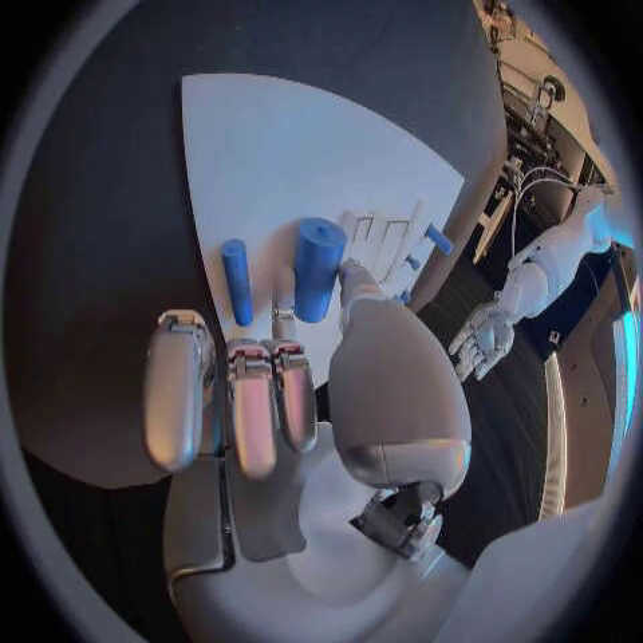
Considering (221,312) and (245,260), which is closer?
(245,260)

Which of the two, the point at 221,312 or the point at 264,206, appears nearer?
the point at 264,206

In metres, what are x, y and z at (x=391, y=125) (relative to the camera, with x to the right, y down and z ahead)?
(0.059, -0.124, 0.104)

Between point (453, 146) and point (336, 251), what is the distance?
231 mm

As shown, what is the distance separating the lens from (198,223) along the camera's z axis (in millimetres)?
80

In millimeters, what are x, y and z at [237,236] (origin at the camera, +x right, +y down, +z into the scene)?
(-49, -41, 100)

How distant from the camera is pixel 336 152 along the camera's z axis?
10.0 cm

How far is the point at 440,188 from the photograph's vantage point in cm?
19.5

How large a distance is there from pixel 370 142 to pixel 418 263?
6.73 inches

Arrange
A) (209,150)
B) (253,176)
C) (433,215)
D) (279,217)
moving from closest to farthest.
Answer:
1. (209,150)
2. (253,176)
3. (279,217)
4. (433,215)

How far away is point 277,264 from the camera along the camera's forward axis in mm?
132

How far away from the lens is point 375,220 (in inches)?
5.74

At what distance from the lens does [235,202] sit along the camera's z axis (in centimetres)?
8.7

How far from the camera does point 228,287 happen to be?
10.3cm

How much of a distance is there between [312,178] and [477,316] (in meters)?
0.411

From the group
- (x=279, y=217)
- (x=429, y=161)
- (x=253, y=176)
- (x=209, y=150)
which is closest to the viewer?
(x=209, y=150)

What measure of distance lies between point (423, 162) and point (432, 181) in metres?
0.039

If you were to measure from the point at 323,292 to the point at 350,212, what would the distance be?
0.201ft

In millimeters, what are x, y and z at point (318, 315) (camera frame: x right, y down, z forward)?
(0, -3, 146)

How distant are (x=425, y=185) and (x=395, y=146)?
3.32 inches

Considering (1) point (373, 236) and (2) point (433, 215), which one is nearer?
(1) point (373, 236)

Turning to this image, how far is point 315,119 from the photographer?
80 mm

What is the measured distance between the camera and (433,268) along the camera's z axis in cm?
41.8
